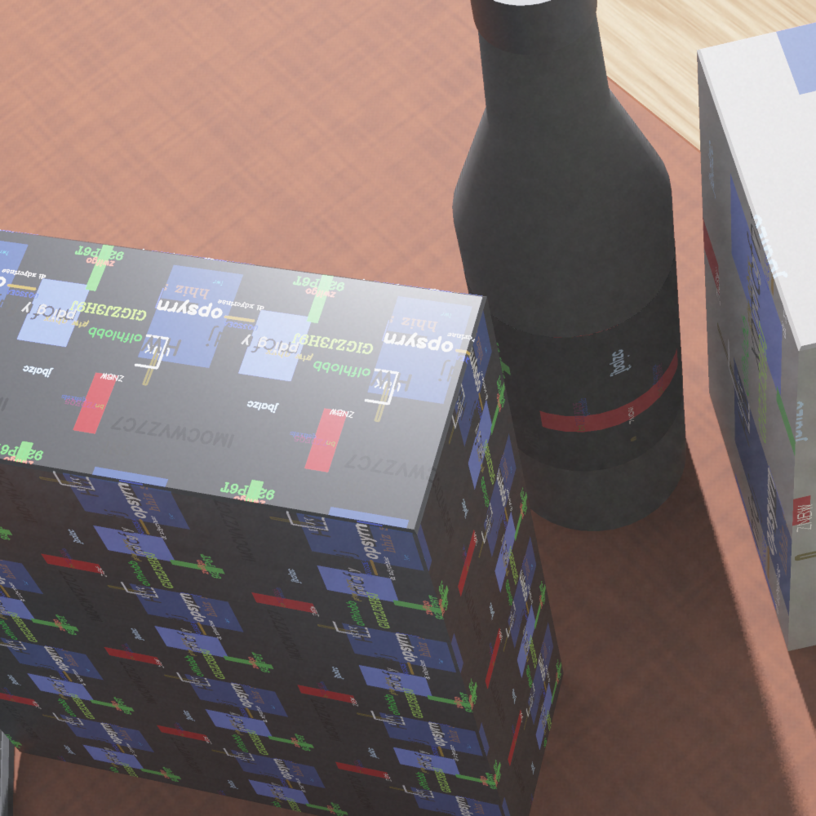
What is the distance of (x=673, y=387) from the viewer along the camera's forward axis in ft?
1.937

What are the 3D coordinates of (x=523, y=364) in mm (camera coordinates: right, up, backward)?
(33, 12, -557)

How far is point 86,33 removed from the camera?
0.784 metres

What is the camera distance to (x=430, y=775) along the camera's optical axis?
0.536 m

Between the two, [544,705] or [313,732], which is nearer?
[313,732]

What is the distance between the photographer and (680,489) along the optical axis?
2.093ft

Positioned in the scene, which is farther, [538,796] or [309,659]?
[538,796]

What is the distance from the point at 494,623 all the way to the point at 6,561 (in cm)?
12.3

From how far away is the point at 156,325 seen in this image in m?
0.443

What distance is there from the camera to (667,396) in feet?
1.931

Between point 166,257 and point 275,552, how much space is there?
74 millimetres

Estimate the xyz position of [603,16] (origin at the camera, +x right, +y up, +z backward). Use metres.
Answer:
(0.166, 0.333, -1.665)

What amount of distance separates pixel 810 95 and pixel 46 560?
0.224m

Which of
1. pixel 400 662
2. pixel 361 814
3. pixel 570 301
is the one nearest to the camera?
pixel 400 662

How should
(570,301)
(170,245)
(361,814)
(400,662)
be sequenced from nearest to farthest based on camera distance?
1. (400,662)
2. (570,301)
3. (361,814)
4. (170,245)

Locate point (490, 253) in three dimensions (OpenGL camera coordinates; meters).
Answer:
(0.022, 0.041, -0.521)

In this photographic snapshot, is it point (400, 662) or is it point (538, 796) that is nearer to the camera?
point (400, 662)

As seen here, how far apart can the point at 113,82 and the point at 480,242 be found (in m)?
0.294

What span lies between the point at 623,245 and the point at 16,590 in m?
0.180

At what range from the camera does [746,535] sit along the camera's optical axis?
0.626 meters

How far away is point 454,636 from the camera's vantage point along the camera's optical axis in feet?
1.489

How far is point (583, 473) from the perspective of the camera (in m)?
0.602

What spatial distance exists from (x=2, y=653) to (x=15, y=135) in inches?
11.13
